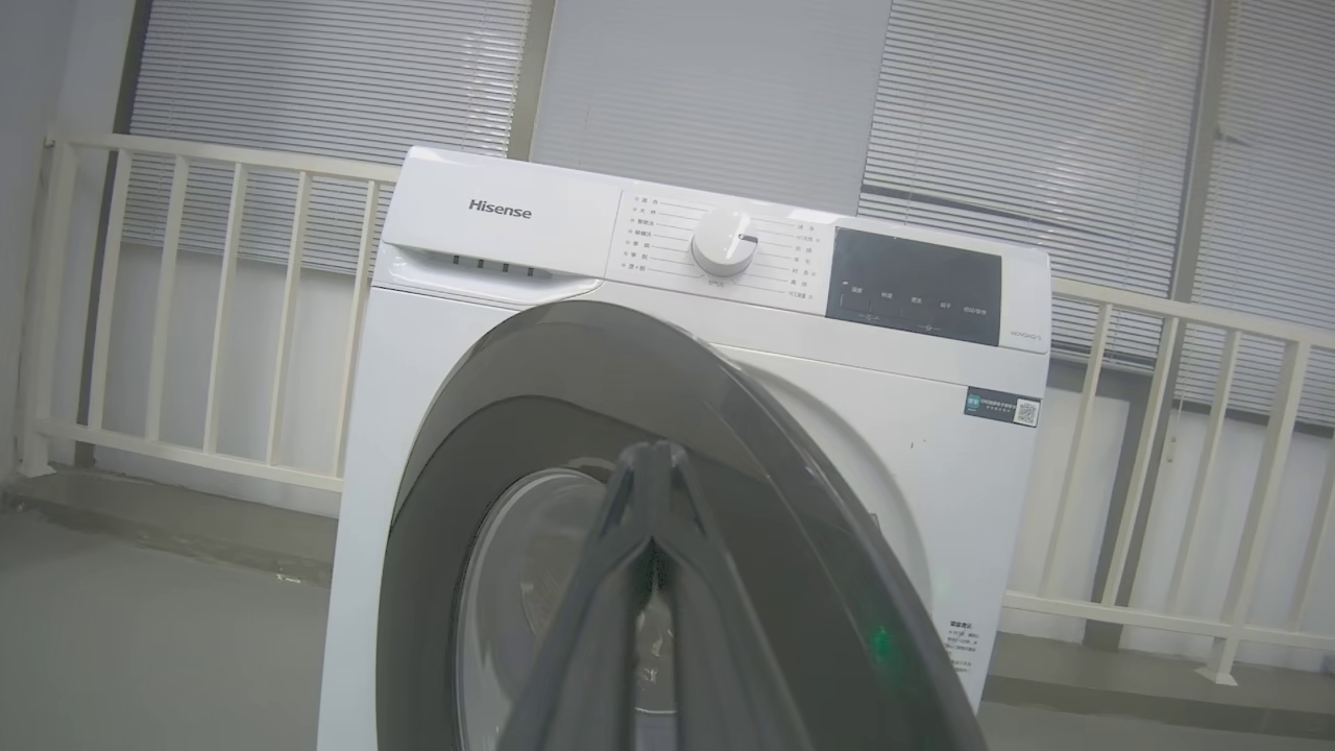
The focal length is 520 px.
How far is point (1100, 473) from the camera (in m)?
1.155
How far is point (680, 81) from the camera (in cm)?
112.2
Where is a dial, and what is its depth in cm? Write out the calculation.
Position in the image: (725, 241)
Edges: (713, 274), (735, 210)
Size in the image = √((735 − 713)² + (274 − 210)²) = 68 px
Physical size ≈ 5.0 cm
Depth = focal length × physical size ÷ size in the image = 520 × 5.0 ÷ 68 = 38.2 cm
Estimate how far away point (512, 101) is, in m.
1.139
